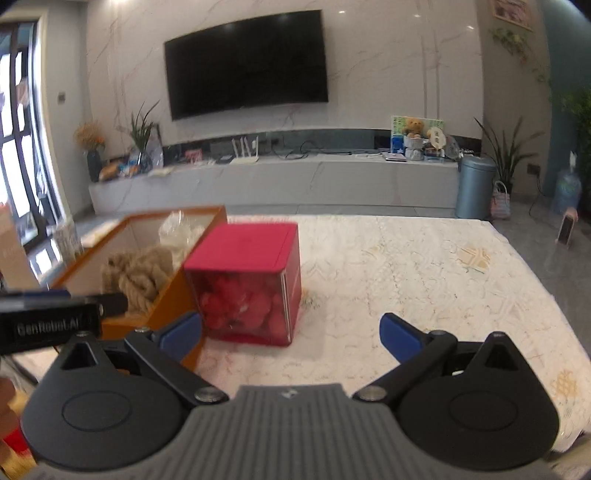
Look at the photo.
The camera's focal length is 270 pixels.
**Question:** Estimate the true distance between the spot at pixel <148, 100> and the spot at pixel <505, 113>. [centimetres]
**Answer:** 284.0 cm.

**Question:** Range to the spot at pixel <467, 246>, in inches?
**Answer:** 19.6 in.

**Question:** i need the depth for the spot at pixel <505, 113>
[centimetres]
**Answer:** 144.3 cm.

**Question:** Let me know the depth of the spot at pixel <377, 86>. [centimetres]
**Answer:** 157.8 cm.

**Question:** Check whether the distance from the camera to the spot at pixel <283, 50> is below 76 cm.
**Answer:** No.

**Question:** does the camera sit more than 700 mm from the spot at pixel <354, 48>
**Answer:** Yes.

